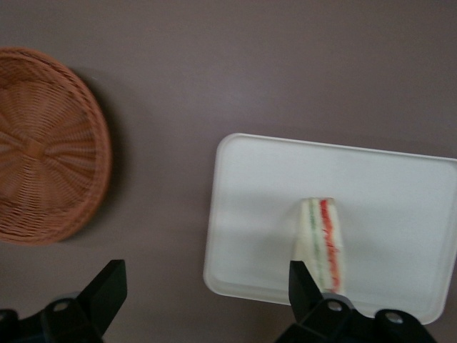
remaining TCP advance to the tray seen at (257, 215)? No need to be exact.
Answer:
Roughly 0.27 meters ahead of the tips.
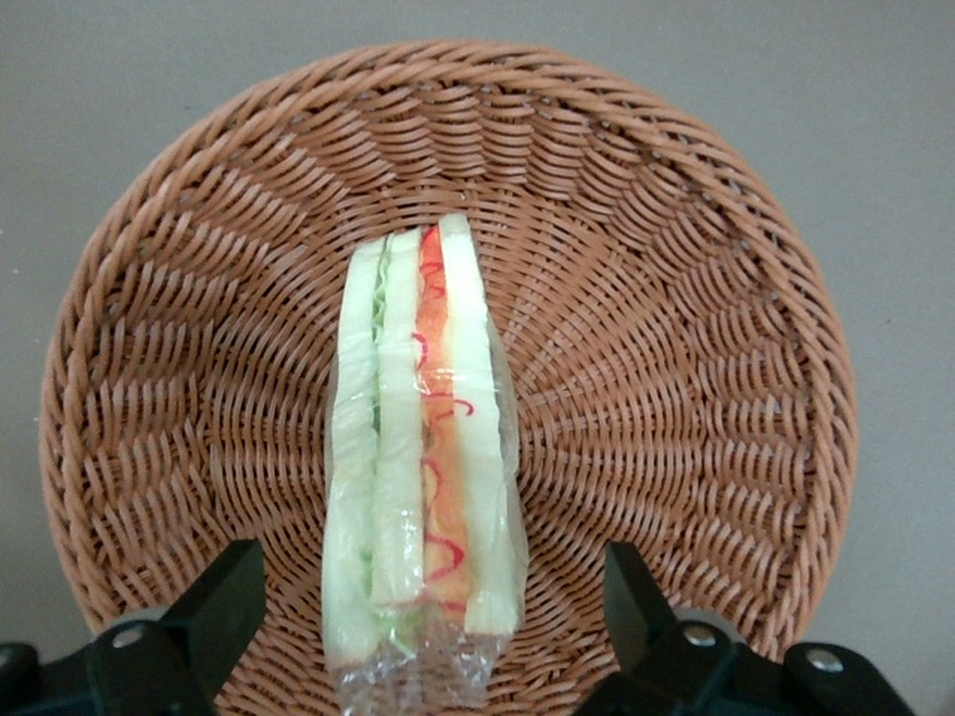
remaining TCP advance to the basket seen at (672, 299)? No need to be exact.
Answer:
Roughly 0.09 meters ahead of the tips.
